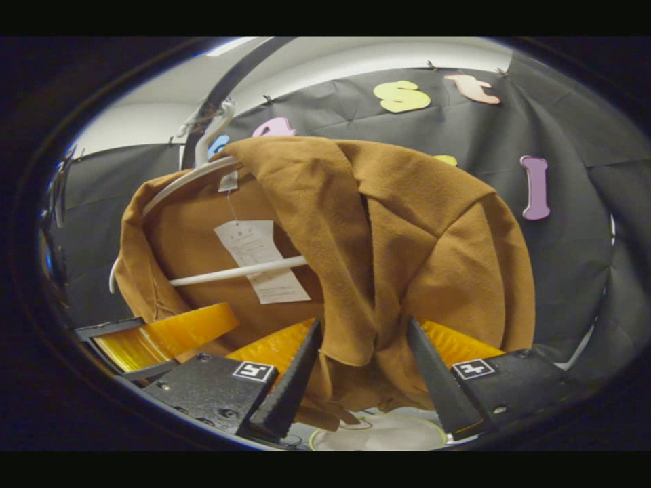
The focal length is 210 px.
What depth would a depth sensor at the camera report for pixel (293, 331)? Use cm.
approx. 12.0 cm
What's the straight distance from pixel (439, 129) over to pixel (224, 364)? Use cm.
approx. 78.3 cm
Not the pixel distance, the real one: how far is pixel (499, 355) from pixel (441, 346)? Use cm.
approx. 3.7 cm
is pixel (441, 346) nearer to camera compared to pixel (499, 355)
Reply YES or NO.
NO
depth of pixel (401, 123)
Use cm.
approx. 54.2 cm
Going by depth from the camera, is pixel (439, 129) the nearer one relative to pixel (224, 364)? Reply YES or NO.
NO
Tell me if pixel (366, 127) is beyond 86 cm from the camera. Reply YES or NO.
NO
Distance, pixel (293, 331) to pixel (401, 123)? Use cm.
approx. 73.4 cm
